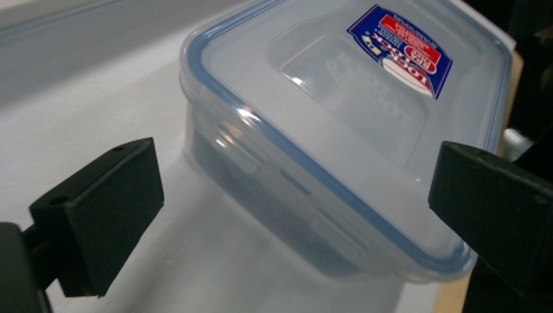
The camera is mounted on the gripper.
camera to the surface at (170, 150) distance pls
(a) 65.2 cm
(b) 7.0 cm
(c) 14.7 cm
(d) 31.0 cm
(c)
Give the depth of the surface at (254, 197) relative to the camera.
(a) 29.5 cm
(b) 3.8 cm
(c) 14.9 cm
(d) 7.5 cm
(c)
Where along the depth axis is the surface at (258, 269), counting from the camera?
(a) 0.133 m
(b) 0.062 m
(a)
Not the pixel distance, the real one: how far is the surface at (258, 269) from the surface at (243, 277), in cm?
0.8 cm
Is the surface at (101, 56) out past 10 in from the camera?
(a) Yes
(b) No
(b)
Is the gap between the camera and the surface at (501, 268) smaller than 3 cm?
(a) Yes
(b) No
(b)
